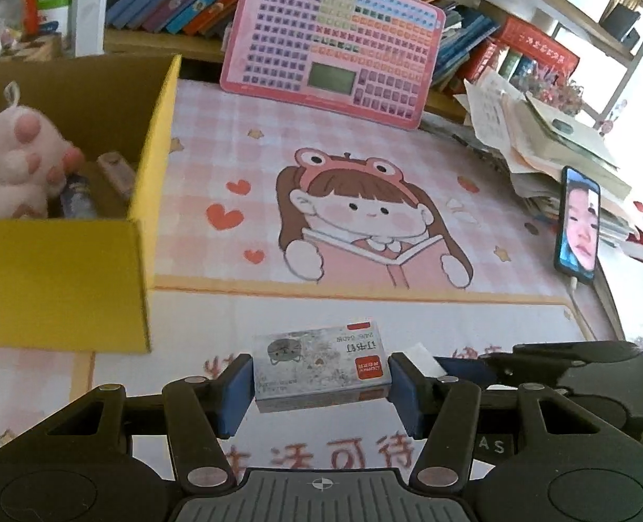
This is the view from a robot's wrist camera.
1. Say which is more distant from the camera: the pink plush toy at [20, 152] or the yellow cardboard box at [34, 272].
the pink plush toy
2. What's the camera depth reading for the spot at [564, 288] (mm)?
440 mm
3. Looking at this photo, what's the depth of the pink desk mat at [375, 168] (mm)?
481 mm
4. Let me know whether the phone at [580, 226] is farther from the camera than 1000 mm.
no
